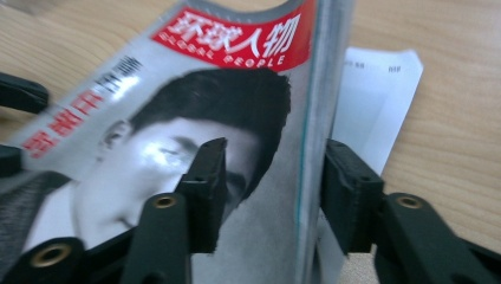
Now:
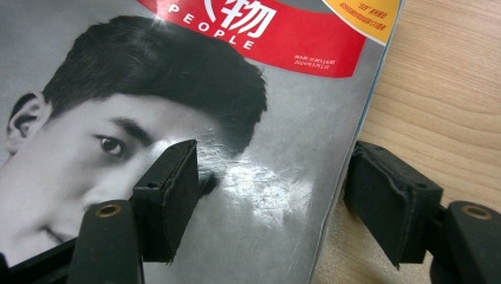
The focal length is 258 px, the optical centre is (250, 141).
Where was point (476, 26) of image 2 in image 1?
[423, 54]
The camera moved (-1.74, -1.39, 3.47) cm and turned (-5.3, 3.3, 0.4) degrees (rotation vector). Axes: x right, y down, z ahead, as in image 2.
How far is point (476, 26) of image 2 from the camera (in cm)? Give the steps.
Same point in image 1: (423, 54)
Lens distortion: small
With the camera's turn undone = (423, 54) rotated by (5.3, -3.3, -0.4) degrees = (407, 29)
Disparity in x = 407 - 476 = -69 px
Pixels from centre = 407 - 250 = 157 px
Depth = (focal length * move right - pixels from centre * move ahead) / disparity = (258 * (-1.74) - 157 * 3.47) / (-69) = (-448.92 - 544.79) / (-69) = -993.71 / (-69) = 14.4 cm
